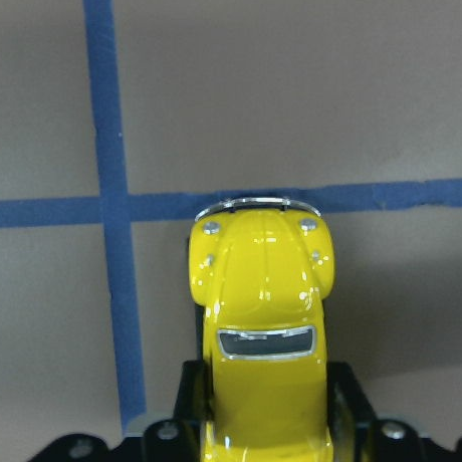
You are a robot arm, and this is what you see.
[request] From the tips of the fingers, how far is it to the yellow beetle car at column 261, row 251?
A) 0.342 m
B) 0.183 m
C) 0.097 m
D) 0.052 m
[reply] D
